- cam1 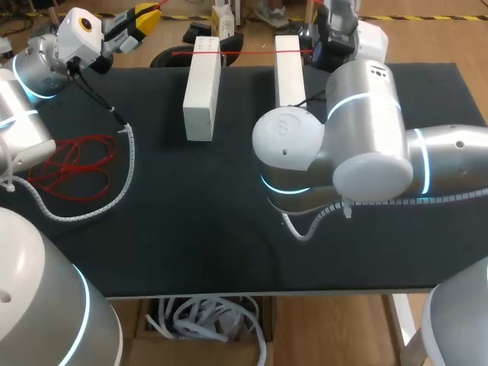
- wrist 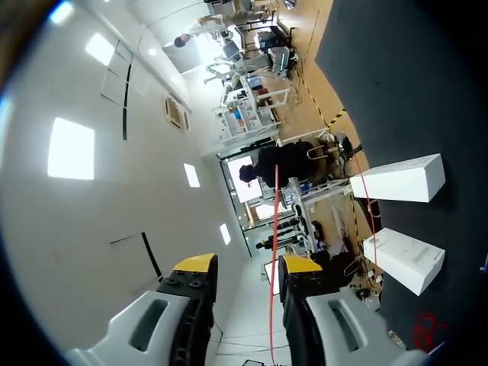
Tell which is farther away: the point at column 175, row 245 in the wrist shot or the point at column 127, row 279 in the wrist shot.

point at column 175, row 245 in the wrist shot

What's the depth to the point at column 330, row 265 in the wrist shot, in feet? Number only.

5.0

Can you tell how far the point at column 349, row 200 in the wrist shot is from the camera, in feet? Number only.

6.3

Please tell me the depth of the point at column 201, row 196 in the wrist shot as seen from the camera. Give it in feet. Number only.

13.0

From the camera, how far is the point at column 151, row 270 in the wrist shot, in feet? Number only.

4.9

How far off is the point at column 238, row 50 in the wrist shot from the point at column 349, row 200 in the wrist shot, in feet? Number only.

8.4

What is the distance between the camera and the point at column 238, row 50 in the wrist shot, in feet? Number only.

5.1

